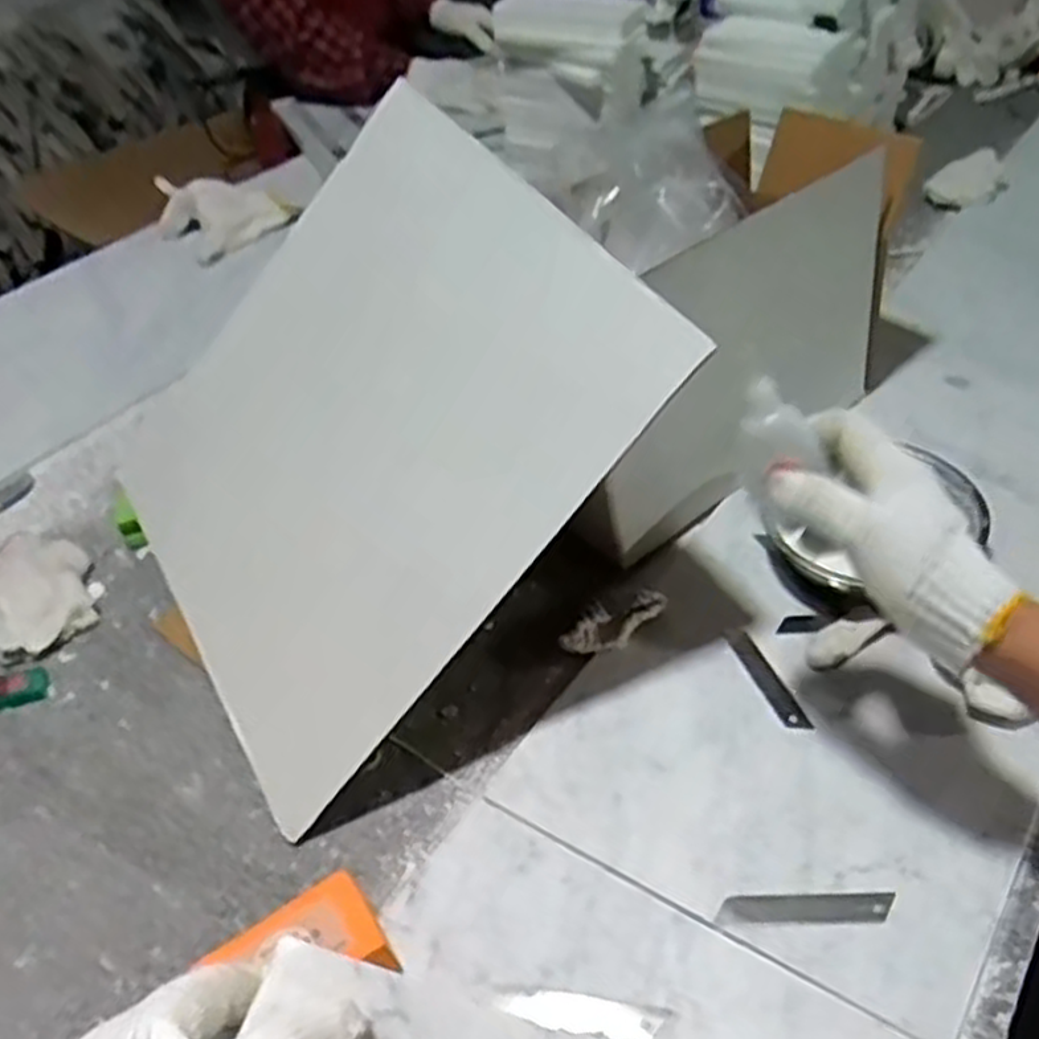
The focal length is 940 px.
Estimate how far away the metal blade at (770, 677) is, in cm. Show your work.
Opposite edges: (734, 633), (802, 730)
True size ≈ 8.2 cm
Apparent size = √((802 - 734)² + (730 - 633)²) = 118 px
Depth = focal length × true size / apparent size = 940 × 8.2 / 118 = 65.3 cm
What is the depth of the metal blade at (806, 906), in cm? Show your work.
Opposite edges: (718, 911), (891, 907)
True size ≈ 9.8 cm
Apparent size = √((891 - 718)² + (911 - 907)²) = 173 px
Depth = focal length × true size / apparent size = 940 × 9.8 / 173 = 53.2 cm
